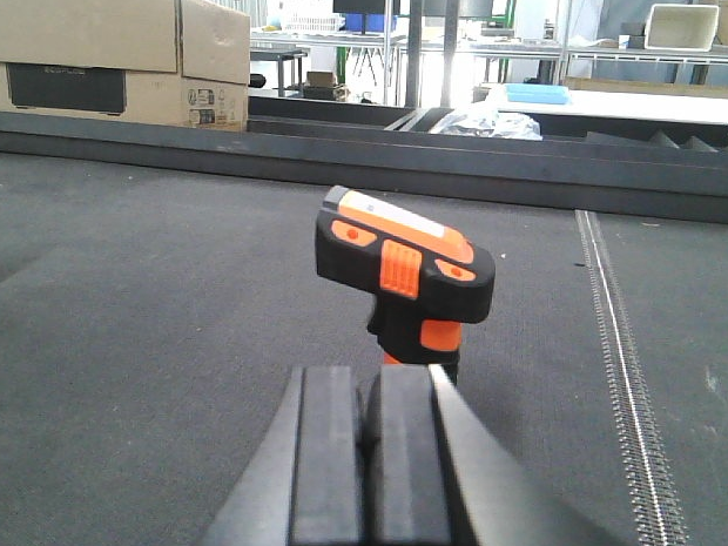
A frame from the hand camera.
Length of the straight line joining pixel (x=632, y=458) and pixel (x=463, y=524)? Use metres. ~0.379 m
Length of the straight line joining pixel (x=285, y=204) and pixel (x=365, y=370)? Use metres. ~0.443 m
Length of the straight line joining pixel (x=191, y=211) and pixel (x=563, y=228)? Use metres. ~0.524 m
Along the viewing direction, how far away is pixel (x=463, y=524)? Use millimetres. ~78 mm
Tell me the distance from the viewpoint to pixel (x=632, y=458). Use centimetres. ~40.3 cm
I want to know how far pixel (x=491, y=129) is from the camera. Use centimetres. ~157.1 cm
